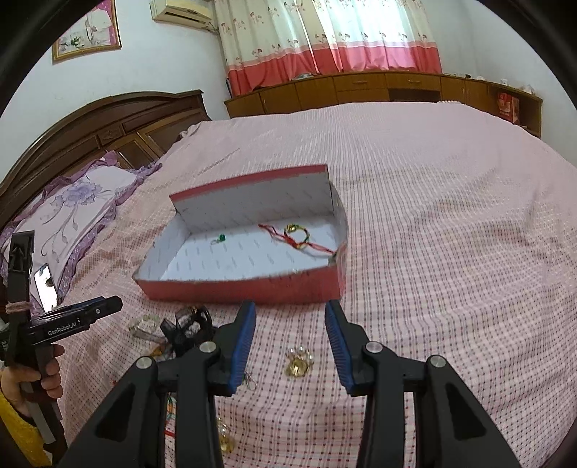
Prompt: Find a gold ornament. Give the pixel, then the depth in mm.
Response: 298,364, 171 millimetres

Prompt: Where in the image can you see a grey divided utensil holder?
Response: This image doesn't seem to have a grey divided utensil holder in it.

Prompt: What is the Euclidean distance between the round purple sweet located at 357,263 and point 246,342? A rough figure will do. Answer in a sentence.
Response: This image doesn't seem to have a round purple sweet in it.

